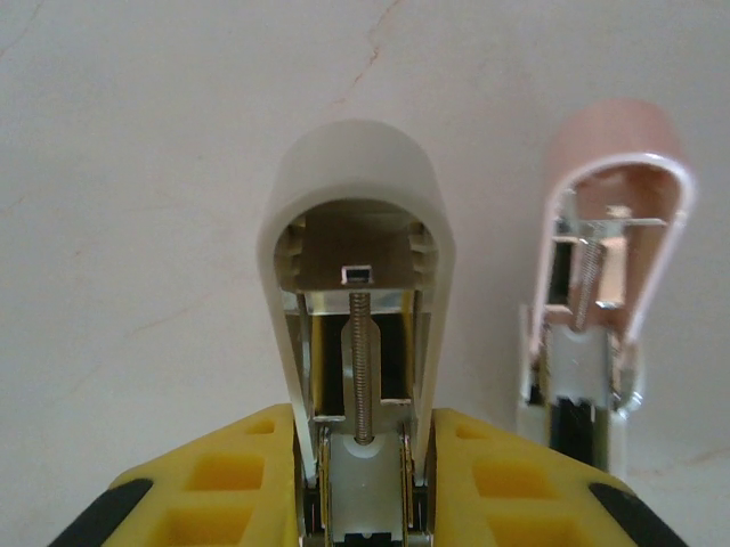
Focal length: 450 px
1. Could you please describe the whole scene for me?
A gripper with yellow and black fingers is at the bottom of the view, closed around an opened grey-white stapler. A second opened stapler, pink and white, lies to its right. Both are seen against a pale surface with faint reddish, vein-like lines.
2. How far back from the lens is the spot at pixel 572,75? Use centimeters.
13.4
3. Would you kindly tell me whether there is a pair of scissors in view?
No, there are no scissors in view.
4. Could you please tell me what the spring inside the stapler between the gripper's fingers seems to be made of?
It seems to be made of metal.
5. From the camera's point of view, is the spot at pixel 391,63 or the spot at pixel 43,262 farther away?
spot at pixel 43,262
